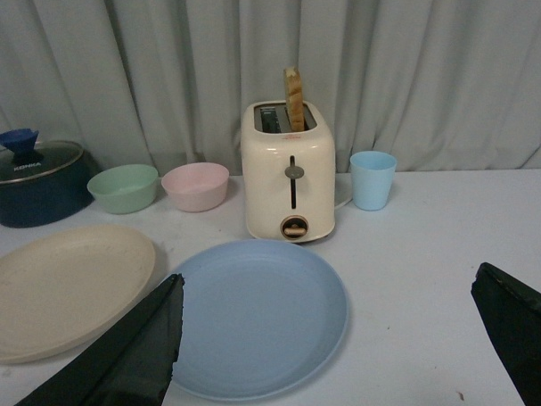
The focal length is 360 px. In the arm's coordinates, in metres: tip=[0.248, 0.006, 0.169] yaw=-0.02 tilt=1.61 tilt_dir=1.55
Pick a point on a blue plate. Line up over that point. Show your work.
Blue plate: at (266, 311)
Spot straight below the gripper: below the image
Error right in the image ≈ -0.039 m
Error up in the image ≈ 0.234 m
Image right, in the arm's axes = (cos(yaw), sin(yaw)) = (cos(-0.02), sin(-0.02)) = (1.000, -0.020)
Image up, in the arm's axes = (-sin(yaw), cos(yaw)) = (0.020, 1.000)
Move = error right × image right + error up × image up = -0.039 × (1.000, -0.020) + 0.234 × (0.020, 1.000) = (-0.034, 0.235) m
New position = tip + move = (0.248, 0.006) + (-0.034, 0.235) = (0.214, 0.241) m
Length of the move = √((-0.034)² + 0.235²) = 0.237 m
Lined up to begin with (within 0.02 m)? 0.237 ≥ 0.02, so no
